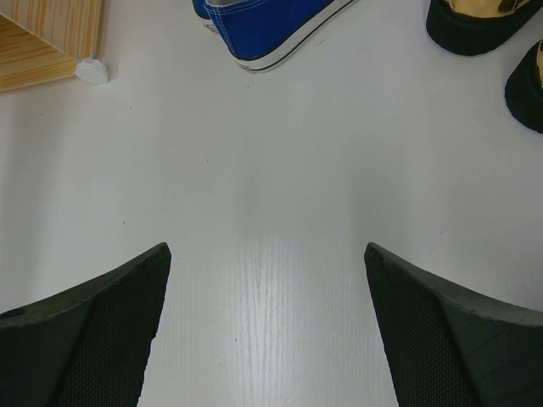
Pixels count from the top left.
How much further along its pointing direction must the tool tip go to reach the level of the blue sneaker at (263, 31)?
a: 12.6 cm
b: 23.4 cm

b

Would you say the shiny gold black-soled shoe at (467, 27) is left or right of the gripper?
a: left
b: right

b

Quick one: depth of the shiny gold black-soled shoe at (467, 27)?
a: 24.9 cm
b: 53.4 cm
c: 11.6 cm
d: 5.4 cm

a

